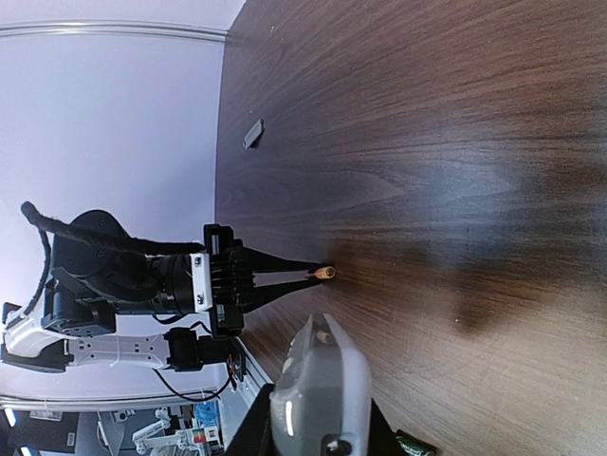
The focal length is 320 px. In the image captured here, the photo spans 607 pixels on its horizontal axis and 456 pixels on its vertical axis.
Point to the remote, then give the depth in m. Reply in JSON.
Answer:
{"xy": [322, 400], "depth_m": 0.057}

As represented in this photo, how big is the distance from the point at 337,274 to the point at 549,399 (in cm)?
19.9

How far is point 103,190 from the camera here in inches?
26.48

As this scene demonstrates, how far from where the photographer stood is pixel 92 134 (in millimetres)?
646

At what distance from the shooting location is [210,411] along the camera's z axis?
908 millimetres

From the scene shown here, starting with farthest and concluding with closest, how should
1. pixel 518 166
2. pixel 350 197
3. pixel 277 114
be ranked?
pixel 277 114, pixel 350 197, pixel 518 166

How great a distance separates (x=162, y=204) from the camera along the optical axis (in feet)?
2.44

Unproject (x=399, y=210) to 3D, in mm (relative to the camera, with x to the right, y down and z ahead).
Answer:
(62, -11, 212)

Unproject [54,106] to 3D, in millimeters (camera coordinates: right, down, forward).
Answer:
(-631, -296, 589)

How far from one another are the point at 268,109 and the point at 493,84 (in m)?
0.34

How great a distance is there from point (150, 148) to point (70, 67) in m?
0.33

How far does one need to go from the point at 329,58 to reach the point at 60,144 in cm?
70.7

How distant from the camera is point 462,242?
16.6 cm

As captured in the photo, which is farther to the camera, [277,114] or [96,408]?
[96,408]

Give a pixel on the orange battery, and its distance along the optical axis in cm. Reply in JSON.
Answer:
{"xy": [324, 272], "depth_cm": 28.3}

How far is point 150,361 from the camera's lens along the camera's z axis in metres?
0.51

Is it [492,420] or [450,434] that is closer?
[492,420]

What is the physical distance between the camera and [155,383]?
75.8 cm

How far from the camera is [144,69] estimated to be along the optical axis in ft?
2.26
